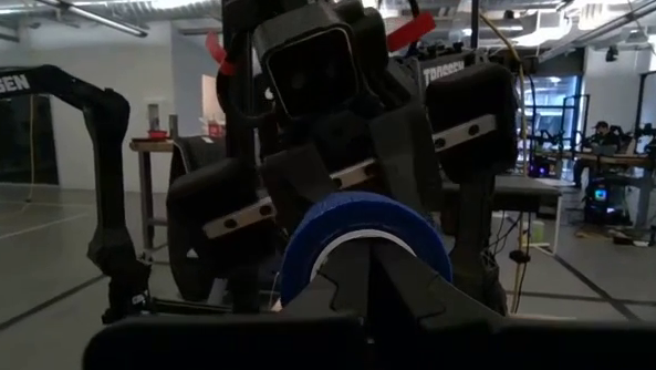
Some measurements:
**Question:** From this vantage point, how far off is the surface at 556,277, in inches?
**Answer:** about 112.6 inches

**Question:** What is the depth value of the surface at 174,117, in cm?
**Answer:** about 291.1 centimeters

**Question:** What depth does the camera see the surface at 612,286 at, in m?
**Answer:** about 2.675 meters

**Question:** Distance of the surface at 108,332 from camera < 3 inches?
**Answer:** yes

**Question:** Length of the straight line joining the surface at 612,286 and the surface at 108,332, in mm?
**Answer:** about 3500 millimeters

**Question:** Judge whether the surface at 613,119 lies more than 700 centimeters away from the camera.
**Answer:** no

